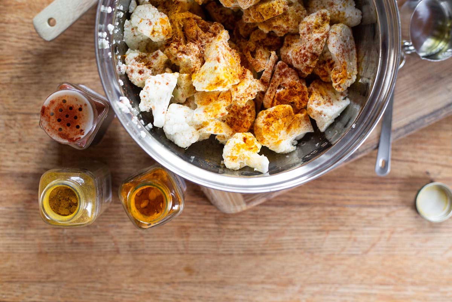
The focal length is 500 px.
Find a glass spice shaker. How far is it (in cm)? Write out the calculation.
Pixel: (75, 116)
Edge pixels: (41, 110), (110, 121)
Apparent size = √((110 − 41)² + (121 − 110)²) = 70 px
Physical size ≈ 6.2 cm
Depth = focal length × physical size ÷ apparent size = 500 × 6.2 ÷ 70 = 44.3 cm
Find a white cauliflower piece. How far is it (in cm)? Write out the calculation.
Pixel: (342, 56)
Edge pixels: (340, 24), (345, 90)
Apparent size = √((345 − 340)² + (90 − 24)²) = 66 px
Physical size ≈ 5.5 cm
Depth = focal length × physical size ÷ apparent size = 500 × 5.5 ÷ 66 = 41.7 cm
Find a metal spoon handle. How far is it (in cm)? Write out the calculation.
Pixel: (385, 142)
Edge pixels: (381, 175), (392, 93)
Apparent size = √((392 − 381)² + (175 − 93)²) = 83 px
Physical size ≈ 8.2 cm
Depth = focal length × physical size ÷ apparent size = 500 × 8.2 ÷ 83 = 49.4 cm
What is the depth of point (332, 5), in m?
0.42
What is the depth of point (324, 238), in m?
0.54
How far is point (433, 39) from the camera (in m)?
0.52
